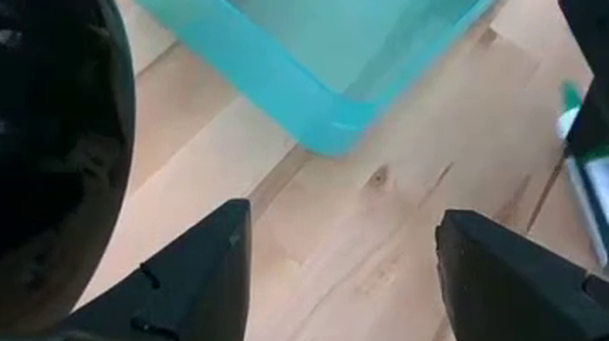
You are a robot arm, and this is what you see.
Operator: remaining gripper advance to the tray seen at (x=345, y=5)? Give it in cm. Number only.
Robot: 27.8
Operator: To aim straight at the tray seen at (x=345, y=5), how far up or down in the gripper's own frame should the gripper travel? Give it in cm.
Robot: up 0.7
